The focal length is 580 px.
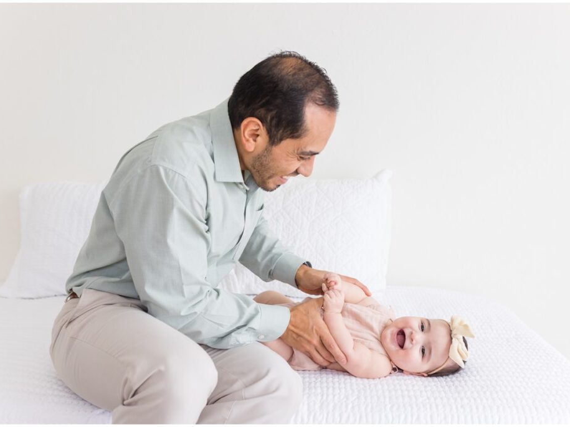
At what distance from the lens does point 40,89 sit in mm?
2213

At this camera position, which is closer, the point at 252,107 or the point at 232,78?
the point at 252,107

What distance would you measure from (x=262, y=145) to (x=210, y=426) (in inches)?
23.5

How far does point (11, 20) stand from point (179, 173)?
144 centimetres

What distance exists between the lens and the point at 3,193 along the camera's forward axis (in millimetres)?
2292

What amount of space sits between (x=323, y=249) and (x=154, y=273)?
2.76ft

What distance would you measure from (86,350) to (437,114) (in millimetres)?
1474

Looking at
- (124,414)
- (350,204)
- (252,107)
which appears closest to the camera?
(124,414)

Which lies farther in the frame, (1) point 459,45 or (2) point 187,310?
(1) point 459,45

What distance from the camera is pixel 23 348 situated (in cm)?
154

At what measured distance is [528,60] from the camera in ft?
6.77

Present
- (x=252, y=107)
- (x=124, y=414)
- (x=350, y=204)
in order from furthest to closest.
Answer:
(x=350, y=204), (x=252, y=107), (x=124, y=414)

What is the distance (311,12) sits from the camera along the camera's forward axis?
6.88ft

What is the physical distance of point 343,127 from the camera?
214cm

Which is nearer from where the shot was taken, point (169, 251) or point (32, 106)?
point (169, 251)

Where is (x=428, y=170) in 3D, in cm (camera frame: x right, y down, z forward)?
(53, -16, 214)

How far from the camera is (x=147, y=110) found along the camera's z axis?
2191 mm

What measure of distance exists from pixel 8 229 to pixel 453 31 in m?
1.86

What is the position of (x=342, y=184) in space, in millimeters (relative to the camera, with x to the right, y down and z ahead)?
(199, -100, 2013)

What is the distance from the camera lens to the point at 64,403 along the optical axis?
125 cm

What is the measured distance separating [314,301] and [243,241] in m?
0.23

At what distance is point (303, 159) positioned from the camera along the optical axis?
51.5 inches

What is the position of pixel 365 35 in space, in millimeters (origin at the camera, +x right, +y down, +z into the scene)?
(292, -641, 2093)
